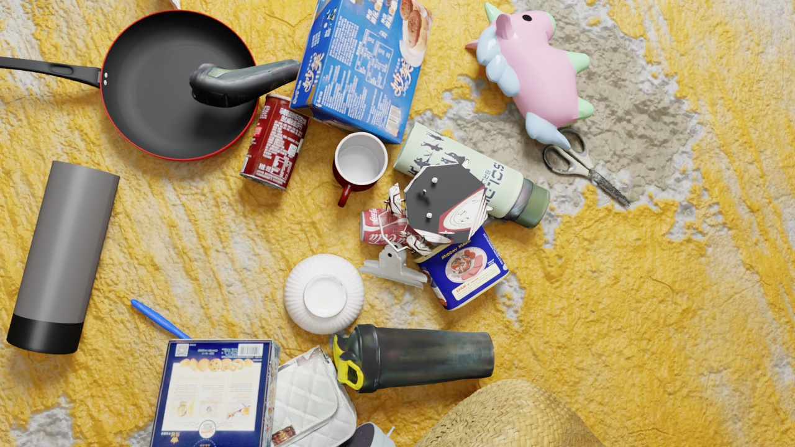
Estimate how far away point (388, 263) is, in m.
0.782
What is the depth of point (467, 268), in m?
0.815
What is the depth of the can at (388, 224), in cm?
83.2
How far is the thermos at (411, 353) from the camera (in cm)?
80.8
